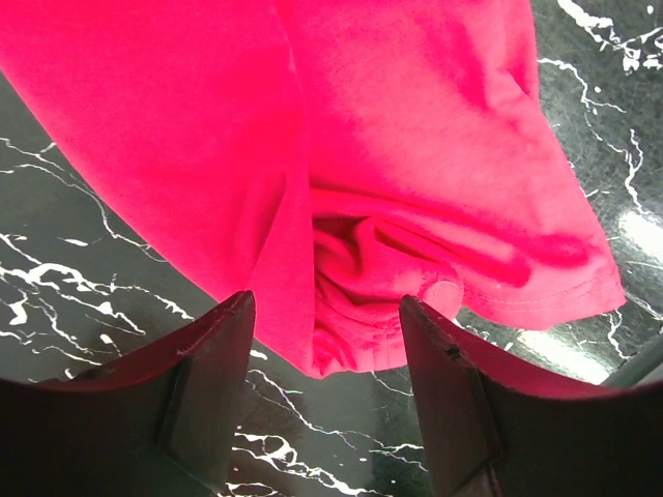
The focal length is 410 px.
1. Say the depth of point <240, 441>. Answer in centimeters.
25.8cm
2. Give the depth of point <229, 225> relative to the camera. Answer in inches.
6.9in
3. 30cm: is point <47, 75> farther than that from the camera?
no
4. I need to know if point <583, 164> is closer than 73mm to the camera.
no
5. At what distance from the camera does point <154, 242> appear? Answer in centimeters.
18.1cm
